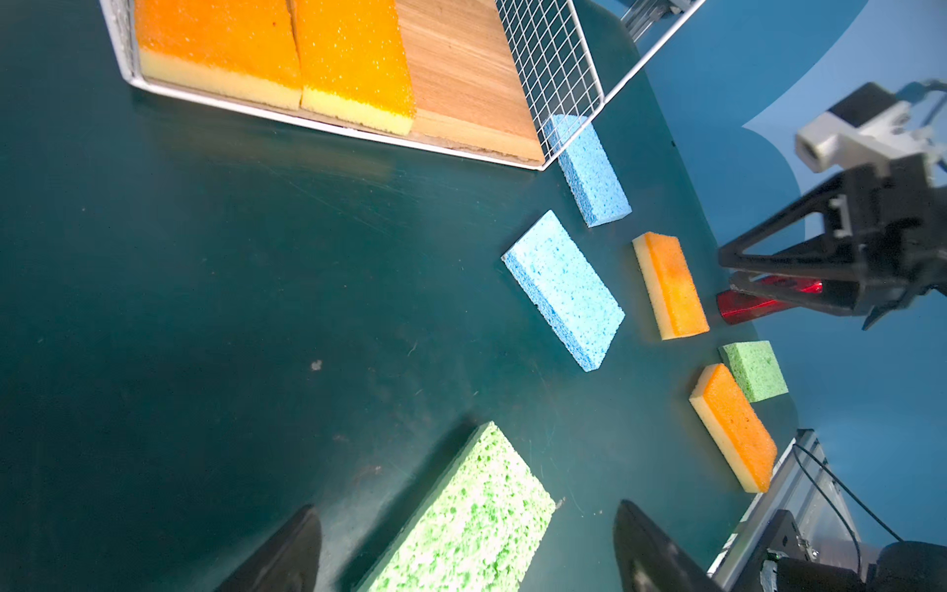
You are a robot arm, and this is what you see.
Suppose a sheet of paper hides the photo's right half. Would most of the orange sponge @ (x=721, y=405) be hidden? Yes.
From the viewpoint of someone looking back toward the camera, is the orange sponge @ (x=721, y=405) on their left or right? Left.
